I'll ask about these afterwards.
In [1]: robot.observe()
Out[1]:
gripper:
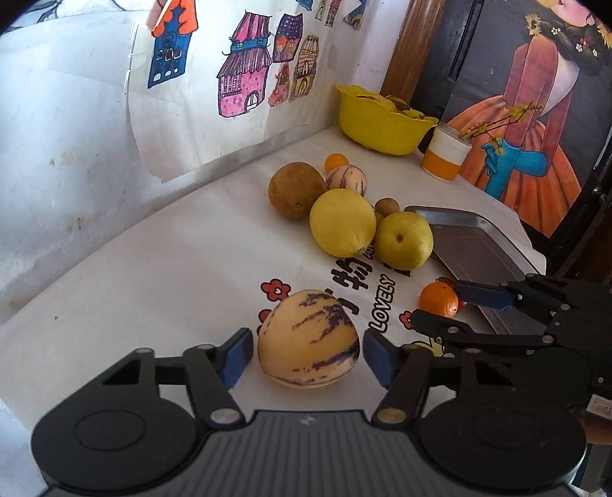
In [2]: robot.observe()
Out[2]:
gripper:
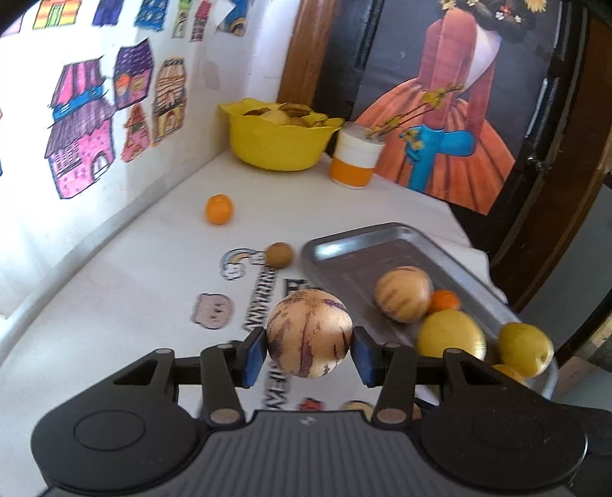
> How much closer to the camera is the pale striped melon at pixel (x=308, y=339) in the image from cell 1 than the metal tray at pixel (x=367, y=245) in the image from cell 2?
225 mm
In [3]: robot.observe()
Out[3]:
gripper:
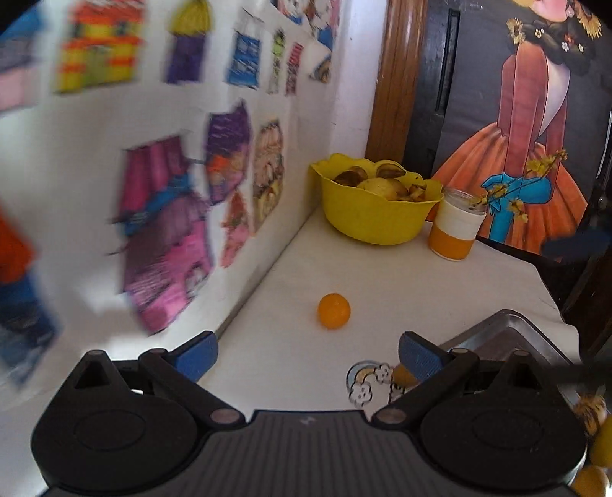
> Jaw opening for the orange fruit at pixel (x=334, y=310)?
34 mm
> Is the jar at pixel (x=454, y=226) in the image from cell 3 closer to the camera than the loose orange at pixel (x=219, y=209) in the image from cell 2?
no
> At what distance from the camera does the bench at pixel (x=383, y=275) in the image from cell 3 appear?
370 mm
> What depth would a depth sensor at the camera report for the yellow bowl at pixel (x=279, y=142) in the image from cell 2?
404 mm
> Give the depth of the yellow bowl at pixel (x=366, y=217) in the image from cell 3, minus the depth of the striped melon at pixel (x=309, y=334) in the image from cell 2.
256 mm
